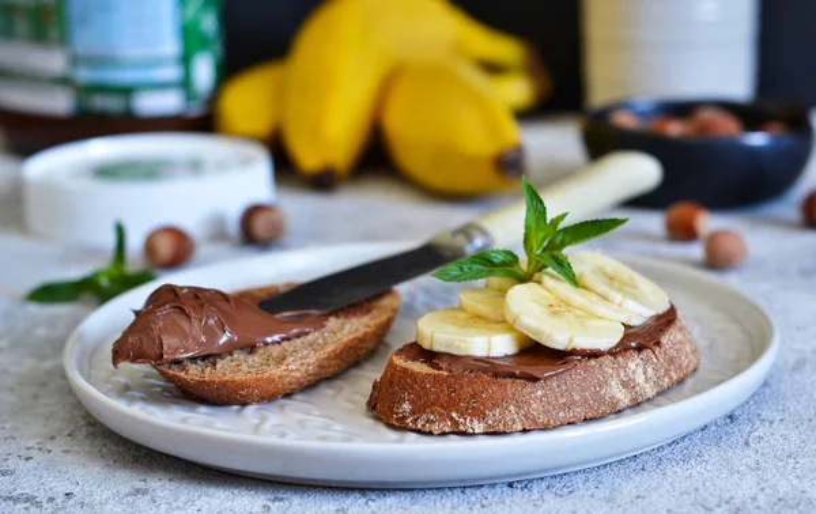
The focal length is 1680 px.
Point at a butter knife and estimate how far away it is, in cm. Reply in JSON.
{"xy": [479, 234], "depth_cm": 66.0}
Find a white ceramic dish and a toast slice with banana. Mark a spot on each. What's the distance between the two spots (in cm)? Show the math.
White ceramic dish: at (363, 439), depth ≈ 52.2 cm
Toast slice with banana: at (537, 340), depth ≈ 52.3 cm
Offset in the image plane ≈ 6.2 cm
Depth offset = 52.3 - 52.2 = 0.1 cm
Total distance = √(offset in the image plane² + depth offset²) = √(6.2² + 0.1²) = 6.2 cm
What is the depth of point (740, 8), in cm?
95.2
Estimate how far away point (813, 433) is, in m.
0.543
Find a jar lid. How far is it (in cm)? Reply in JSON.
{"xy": [146, 185], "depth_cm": 79.0}
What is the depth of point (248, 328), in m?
0.570
